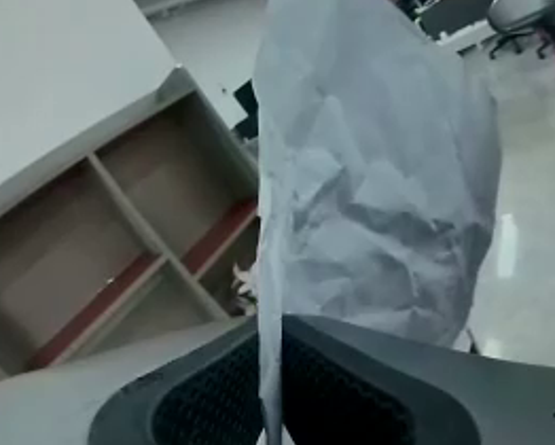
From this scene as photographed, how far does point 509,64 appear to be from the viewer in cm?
279.5

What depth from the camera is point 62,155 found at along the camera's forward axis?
50.9 centimetres

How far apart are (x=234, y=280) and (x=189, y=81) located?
1.450 ft

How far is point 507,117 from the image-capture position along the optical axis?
85.67 inches

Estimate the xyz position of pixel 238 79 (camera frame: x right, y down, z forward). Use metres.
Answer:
(-0.553, -2.020, 4.186)

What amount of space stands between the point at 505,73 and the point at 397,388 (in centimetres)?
389.6

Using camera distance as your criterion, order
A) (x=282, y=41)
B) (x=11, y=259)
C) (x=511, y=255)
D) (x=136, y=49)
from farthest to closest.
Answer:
(x=511, y=255)
(x=136, y=49)
(x=11, y=259)
(x=282, y=41)

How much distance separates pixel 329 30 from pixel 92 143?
478 millimetres

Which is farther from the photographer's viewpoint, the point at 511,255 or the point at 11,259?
the point at 511,255

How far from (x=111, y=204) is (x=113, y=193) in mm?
83

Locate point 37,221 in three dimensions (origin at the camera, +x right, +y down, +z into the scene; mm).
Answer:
(-432, 13, 497)

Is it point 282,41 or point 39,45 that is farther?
point 39,45

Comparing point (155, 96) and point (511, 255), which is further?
point (511, 255)

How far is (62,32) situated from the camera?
52.3 centimetres

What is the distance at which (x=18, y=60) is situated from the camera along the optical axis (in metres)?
0.467

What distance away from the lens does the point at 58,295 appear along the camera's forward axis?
515 millimetres

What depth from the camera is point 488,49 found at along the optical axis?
335.1 cm

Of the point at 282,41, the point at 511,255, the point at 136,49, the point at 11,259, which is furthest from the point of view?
the point at 511,255

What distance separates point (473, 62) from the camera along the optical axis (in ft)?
11.354

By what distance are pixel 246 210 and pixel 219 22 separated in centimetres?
452.5

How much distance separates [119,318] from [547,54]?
400.2 cm

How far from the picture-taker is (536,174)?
5.161 feet

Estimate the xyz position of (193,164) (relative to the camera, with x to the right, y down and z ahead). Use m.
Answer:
(-0.193, -0.132, 0.712)
